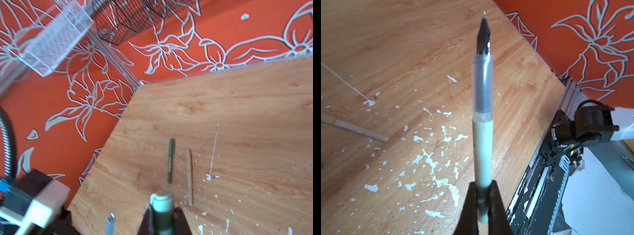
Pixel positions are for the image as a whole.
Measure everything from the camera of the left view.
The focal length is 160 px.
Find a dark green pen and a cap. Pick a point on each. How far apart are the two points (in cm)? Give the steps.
Dark green pen: pixel (170, 162), depth: about 48.3 cm
Cap: pixel (162, 203), depth: about 8.6 cm
Gap across the image: about 6.9 cm
Depth gap = 48.3 - 8.6 = 39.7 cm
Total distance = sqrt(gap across the image^2 + depth gap^2) = sqrt(6.9^2 + 39.7^2) = 40.3 cm
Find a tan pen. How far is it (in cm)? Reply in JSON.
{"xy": [190, 176], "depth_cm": 41.9}
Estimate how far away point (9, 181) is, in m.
0.16
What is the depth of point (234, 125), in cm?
43.4
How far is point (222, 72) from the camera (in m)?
0.58
